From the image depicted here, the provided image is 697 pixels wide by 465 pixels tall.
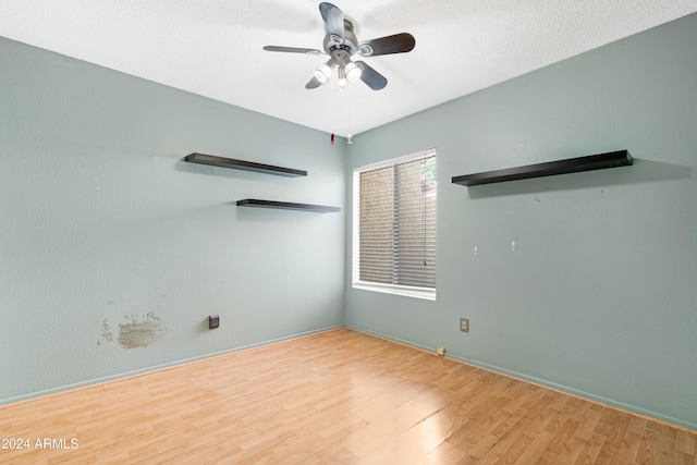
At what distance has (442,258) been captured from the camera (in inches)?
128

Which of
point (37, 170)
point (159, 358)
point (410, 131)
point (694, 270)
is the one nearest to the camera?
point (694, 270)

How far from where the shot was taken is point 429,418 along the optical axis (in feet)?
6.82

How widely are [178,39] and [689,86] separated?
3398 millimetres

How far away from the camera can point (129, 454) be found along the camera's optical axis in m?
1.72

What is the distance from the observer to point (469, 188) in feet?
10.1

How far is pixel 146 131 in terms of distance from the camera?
2.86 metres

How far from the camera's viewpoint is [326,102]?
3.28 meters

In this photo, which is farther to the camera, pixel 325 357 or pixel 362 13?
pixel 325 357

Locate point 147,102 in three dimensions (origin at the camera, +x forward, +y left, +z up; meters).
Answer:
(2.86, 1.78, 1.15)

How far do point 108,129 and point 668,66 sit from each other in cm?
413

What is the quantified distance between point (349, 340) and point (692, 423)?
2738mm

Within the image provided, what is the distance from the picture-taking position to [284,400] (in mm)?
2326

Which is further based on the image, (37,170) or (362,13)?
(37,170)

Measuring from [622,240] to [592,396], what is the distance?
1138 millimetres

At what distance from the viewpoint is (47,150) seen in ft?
8.00

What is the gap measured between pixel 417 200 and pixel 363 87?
135 centimetres

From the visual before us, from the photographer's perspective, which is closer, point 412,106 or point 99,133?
point 99,133

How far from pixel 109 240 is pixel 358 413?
2.40 metres

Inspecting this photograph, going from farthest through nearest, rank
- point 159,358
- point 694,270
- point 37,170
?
point 159,358 → point 37,170 → point 694,270

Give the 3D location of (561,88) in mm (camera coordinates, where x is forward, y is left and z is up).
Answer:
(2531, -1672, 1129)

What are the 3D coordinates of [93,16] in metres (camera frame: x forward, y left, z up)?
(2.07, 1.64, 1.39)

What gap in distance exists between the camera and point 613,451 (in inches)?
69.1
